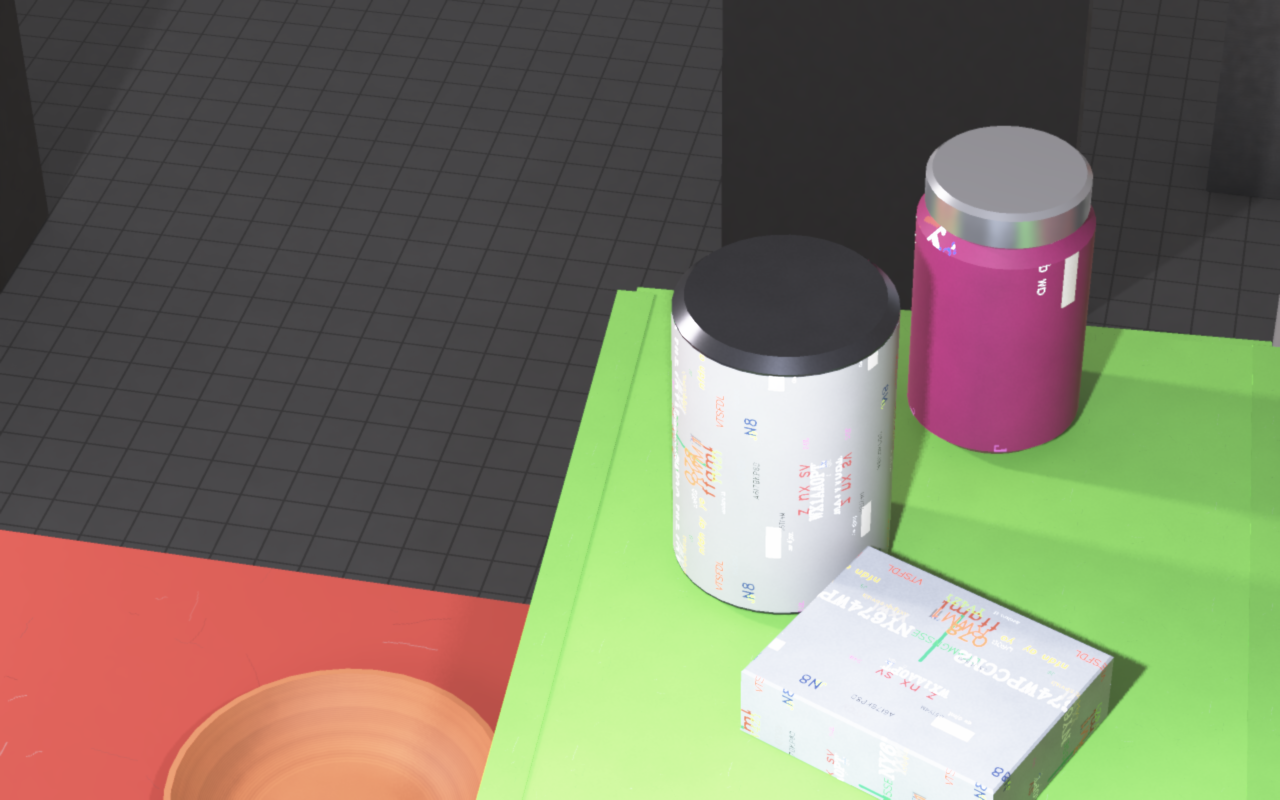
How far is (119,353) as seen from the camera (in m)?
3.00

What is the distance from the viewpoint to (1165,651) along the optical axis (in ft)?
3.40

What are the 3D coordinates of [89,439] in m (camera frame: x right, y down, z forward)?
(-0.510, 0.037, 2.896)

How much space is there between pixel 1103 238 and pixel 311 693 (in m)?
1.84

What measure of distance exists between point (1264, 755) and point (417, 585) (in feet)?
5.84

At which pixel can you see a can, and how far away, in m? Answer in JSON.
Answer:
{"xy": [781, 418], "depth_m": 0.993}

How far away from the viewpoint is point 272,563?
275.8 centimetres

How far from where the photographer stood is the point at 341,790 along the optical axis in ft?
4.57

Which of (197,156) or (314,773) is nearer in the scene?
(314,773)

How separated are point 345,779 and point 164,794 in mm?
85

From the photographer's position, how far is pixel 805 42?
2.86m

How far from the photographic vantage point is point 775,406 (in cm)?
99.0

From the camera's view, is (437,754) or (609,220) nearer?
(437,754)

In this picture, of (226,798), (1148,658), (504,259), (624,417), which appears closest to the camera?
(1148,658)

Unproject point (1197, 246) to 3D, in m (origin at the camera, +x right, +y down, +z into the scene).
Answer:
(0.555, -0.153, 3.111)

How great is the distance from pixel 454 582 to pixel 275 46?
0.91 metres

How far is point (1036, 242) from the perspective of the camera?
1.05 meters

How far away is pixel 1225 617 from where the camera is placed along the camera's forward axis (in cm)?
104.8
